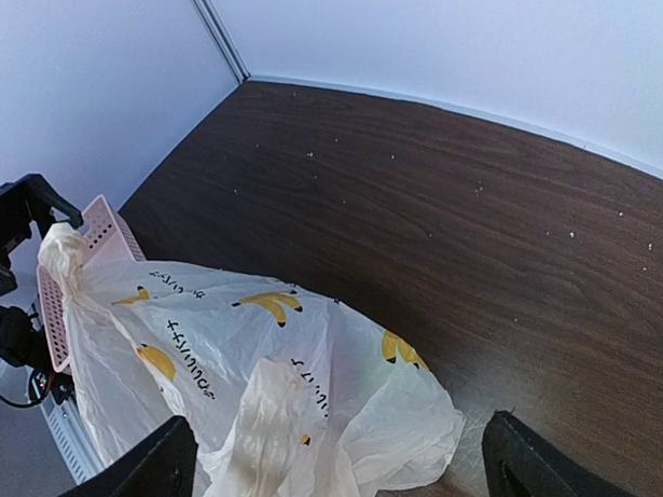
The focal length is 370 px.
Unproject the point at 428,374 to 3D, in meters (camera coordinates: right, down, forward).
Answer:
(0.083, 0.108, 0.293)

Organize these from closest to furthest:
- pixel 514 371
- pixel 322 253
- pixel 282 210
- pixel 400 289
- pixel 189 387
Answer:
pixel 189 387 → pixel 514 371 → pixel 400 289 → pixel 322 253 → pixel 282 210

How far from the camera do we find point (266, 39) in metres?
0.704

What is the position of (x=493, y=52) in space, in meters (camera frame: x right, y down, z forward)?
(0.235, -0.285, 0.444)

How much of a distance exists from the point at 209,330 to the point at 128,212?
1.732ft

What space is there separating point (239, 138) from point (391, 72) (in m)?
0.317

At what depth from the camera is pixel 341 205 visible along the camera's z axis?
0.513m

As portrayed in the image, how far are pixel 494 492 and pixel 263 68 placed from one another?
0.899 meters

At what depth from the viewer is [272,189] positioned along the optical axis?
0.575 meters

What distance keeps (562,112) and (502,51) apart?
0.418ft

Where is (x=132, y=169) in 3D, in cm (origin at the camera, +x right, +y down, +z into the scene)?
(-45.9, -18.0, 74.3)

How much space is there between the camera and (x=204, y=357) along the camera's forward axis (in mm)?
260

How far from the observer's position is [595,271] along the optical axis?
1.145 ft

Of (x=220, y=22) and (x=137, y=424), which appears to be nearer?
(x=137, y=424)

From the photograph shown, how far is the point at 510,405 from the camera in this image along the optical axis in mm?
310

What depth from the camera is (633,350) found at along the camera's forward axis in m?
0.288

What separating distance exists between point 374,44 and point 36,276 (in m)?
0.856

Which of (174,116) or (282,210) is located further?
(174,116)

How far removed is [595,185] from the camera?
0.404 m

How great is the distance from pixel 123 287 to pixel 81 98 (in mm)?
534

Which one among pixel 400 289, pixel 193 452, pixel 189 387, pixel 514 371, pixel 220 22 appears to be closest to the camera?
pixel 193 452

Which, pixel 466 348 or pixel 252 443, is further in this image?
pixel 466 348

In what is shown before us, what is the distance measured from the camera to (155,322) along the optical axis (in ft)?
0.912
